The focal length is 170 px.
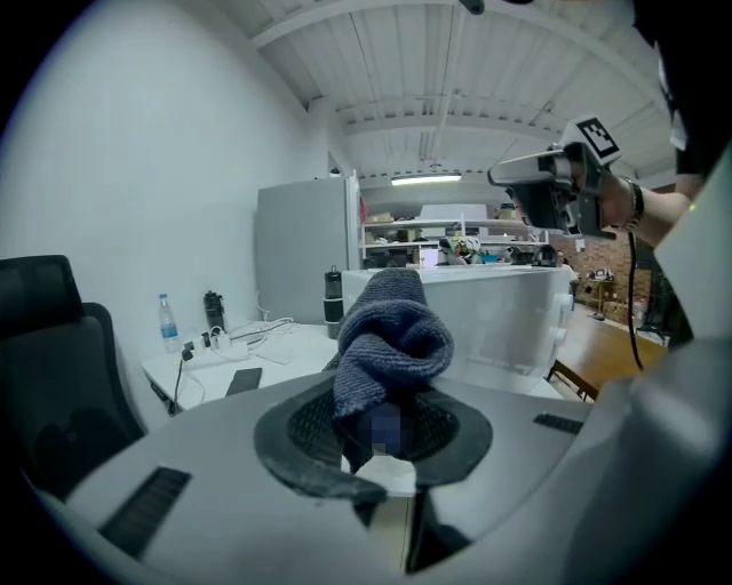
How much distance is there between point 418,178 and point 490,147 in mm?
1328

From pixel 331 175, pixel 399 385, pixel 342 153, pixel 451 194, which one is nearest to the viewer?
pixel 399 385

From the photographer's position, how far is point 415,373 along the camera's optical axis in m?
0.074

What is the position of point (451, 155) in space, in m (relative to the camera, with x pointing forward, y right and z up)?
(2.357, 1.453, 2.239)

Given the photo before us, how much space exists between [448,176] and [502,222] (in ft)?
4.769

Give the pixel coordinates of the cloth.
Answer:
(389, 337)

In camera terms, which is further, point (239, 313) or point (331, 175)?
point (331, 175)

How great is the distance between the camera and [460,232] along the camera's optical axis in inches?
118.21

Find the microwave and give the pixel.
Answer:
(492, 314)

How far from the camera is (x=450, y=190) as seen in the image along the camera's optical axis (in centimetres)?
313.8

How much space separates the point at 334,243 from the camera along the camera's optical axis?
0.820 meters

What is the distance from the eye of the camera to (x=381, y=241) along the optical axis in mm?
3347

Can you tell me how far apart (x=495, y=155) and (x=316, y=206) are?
3323mm

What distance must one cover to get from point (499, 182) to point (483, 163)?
3680mm

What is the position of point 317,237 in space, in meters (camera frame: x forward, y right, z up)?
(0.818, -0.240, 0.245)

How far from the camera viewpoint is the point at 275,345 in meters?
0.570

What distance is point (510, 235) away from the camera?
3.491 metres

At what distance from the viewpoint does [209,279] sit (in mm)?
638

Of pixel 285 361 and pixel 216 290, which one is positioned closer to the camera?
pixel 285 361
